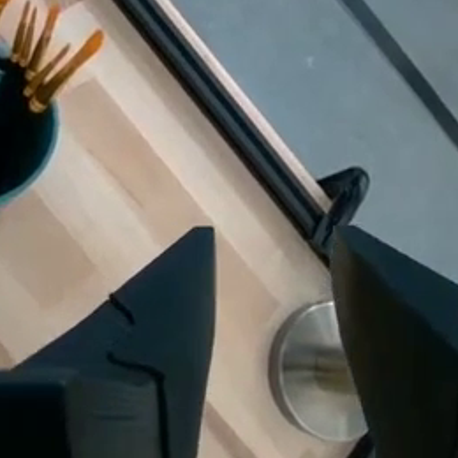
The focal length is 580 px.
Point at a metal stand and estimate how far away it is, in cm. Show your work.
Position in the image: (310, 376)
Endpoints: (294, 314), (327, 438)
Size in the image = sqrt((327 - 294)^2 + (438 - 314)^2) = 128 px
Actual size ≈ 8.8 cm
Distance = focal length * actual size / size in the image = 580 * 8.8 / 128 = 39.9 cm
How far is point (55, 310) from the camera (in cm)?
37.1
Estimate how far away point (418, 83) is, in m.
1.761
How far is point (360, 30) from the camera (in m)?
1.721
